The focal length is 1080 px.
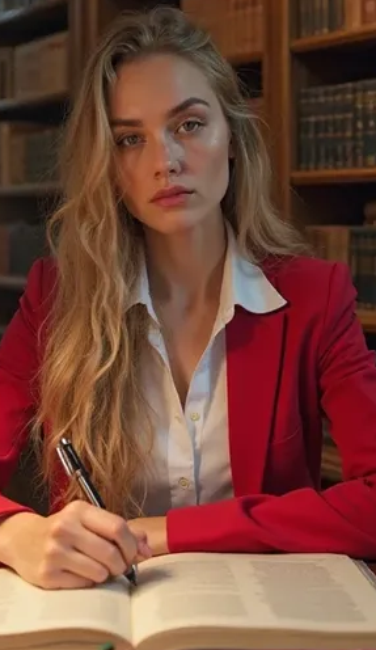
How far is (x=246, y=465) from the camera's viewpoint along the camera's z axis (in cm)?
150

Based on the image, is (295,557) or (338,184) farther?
(338,184)

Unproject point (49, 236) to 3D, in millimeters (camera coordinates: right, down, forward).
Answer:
(-219, -139, 1686)

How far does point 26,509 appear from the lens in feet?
4.04

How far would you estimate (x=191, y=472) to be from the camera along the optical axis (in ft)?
4.86

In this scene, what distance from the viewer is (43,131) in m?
3.71

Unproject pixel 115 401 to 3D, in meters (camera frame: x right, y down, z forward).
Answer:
(-0.10, 0.10, 1.47)

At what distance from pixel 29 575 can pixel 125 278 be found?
1.95 ft

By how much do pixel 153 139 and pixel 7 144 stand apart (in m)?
2.40

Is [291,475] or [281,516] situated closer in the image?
[281,516]

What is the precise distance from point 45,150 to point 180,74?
2142mm

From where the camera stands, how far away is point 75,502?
1119mm

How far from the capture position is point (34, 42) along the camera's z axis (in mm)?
3689

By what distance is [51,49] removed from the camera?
140 inches

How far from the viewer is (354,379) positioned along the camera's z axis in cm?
146

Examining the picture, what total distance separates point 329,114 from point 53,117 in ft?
5.20

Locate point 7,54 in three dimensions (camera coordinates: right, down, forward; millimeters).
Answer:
(-659, -986, 3862)

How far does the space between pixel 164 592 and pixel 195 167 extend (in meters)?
0.68

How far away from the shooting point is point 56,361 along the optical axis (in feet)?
4.90

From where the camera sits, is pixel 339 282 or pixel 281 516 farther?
pixel 339 282

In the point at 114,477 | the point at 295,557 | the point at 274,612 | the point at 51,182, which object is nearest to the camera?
the point at 274,612

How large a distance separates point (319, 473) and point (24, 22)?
2707 millimetres

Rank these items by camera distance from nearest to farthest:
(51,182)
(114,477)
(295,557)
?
(295,557) → (114,477) → (51,182)
